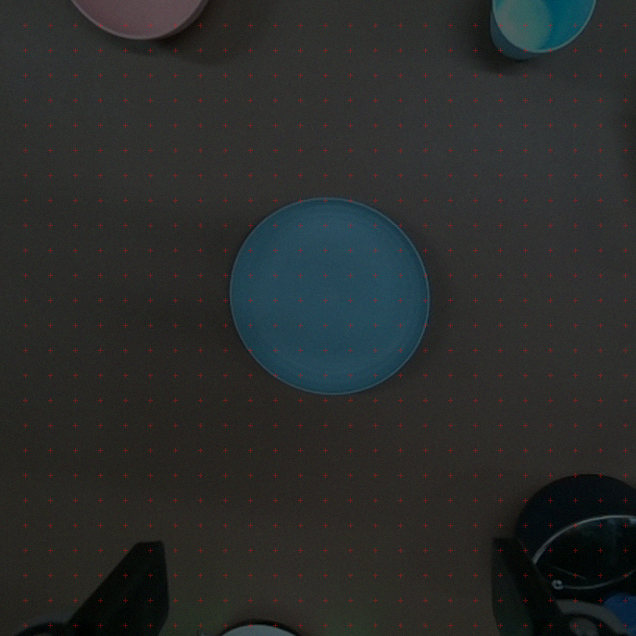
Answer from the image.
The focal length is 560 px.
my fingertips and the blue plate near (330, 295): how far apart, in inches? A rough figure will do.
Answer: approx. 17 in
